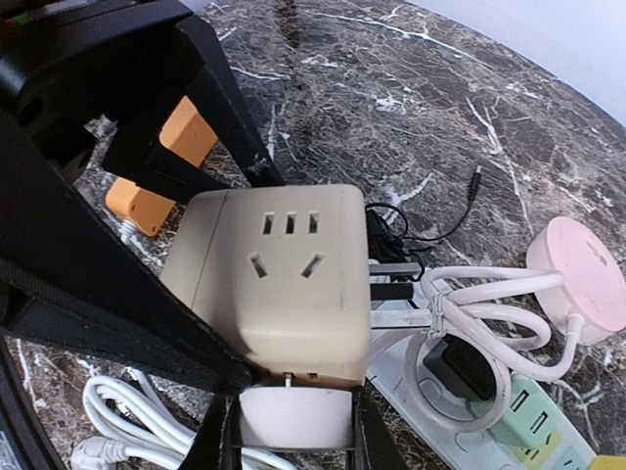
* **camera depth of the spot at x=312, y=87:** 340mm
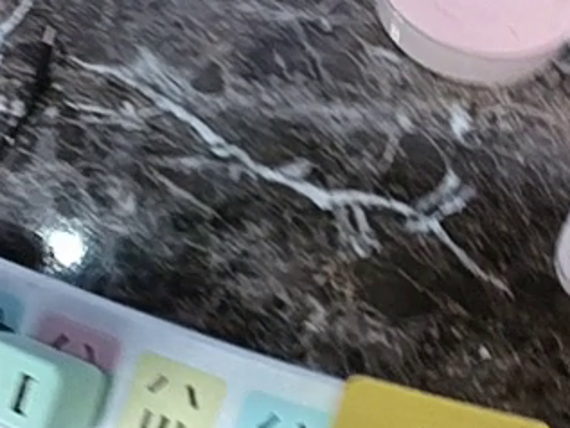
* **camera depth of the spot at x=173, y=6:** 289mm
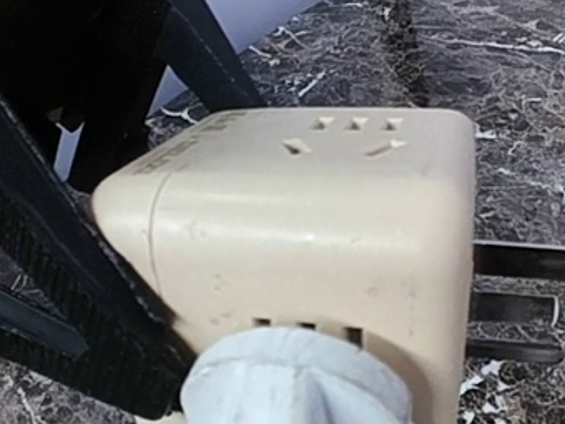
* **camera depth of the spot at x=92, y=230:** 78mm
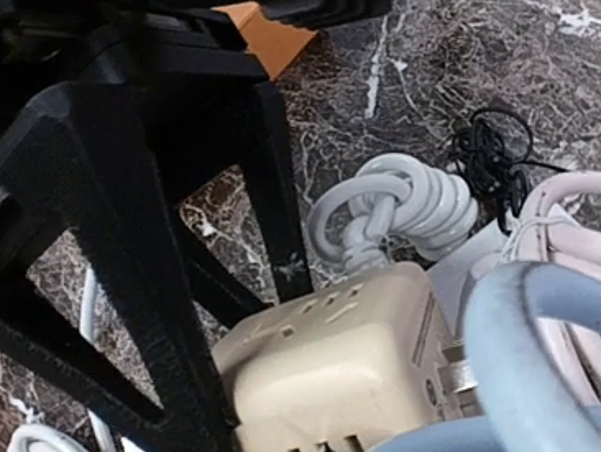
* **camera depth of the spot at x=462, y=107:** 278mm
